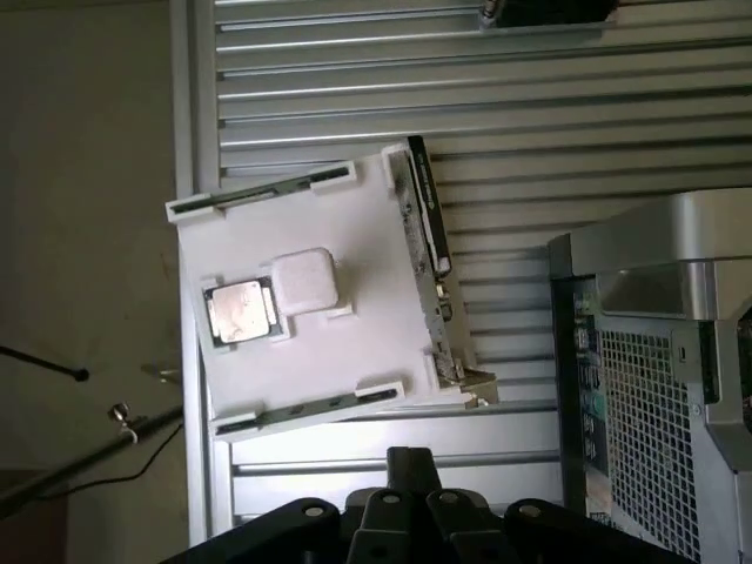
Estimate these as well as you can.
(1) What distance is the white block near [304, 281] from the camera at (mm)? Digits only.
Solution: 217
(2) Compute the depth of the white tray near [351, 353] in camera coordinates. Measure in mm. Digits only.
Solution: 358
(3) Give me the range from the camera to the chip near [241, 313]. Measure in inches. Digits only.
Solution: 14
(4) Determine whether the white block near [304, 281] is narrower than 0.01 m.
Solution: No.
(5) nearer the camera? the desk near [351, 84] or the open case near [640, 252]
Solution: open case
